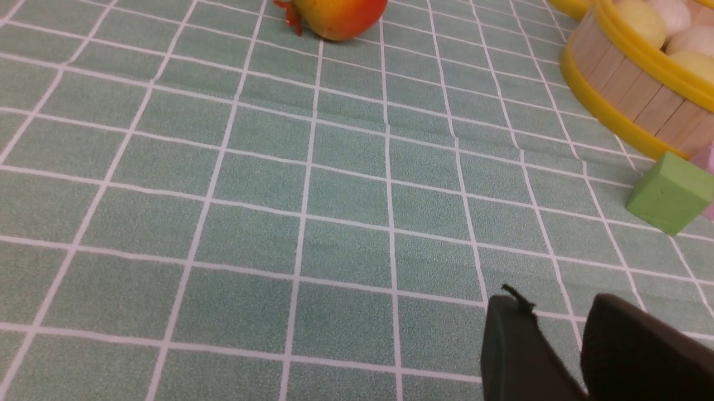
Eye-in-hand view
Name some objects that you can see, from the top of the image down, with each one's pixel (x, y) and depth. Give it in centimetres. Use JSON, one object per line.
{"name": "egg", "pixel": [641, 17], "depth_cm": 42.8}
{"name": "yellow rimmed wooden basket", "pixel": [657, 106], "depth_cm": 37.1}
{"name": "green block", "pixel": [674, 191], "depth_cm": 30.9}

